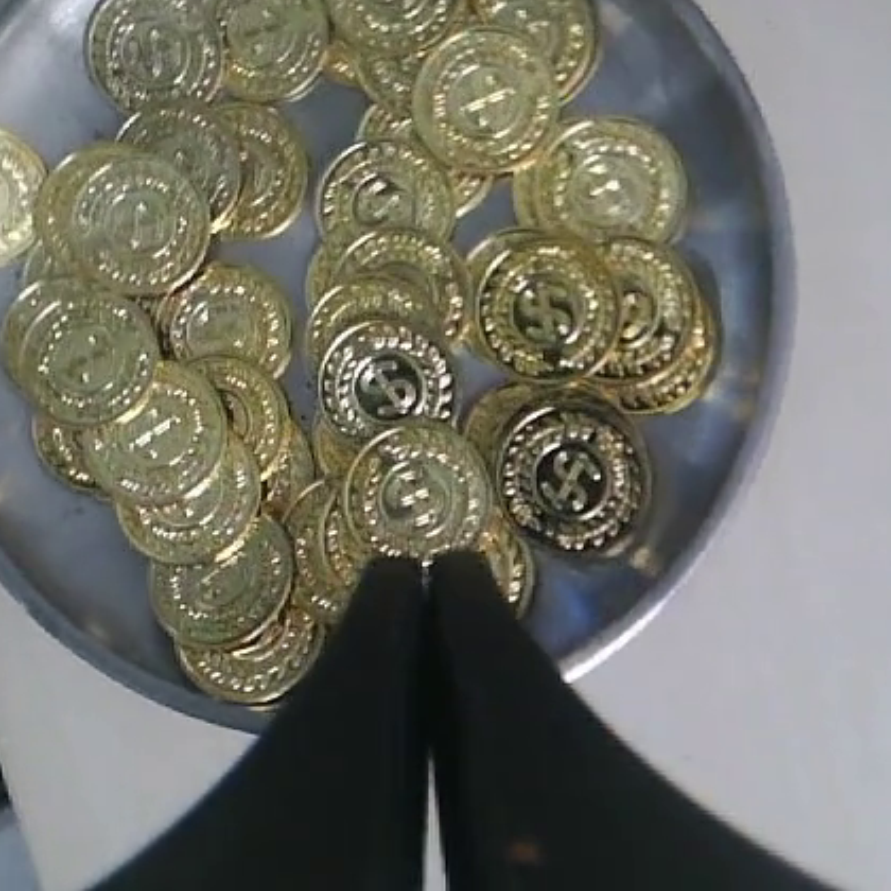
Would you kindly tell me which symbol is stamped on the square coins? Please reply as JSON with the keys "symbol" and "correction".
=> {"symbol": "dollar sign", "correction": "The coins are round, not square."}
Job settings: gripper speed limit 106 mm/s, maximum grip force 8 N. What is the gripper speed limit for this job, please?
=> 106 mm/s
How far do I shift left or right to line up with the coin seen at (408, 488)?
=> Looks like 2 millimetres to the right.
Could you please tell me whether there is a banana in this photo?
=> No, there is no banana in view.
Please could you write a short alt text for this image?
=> Black gripper over gold-coloured coins in a round metal dish
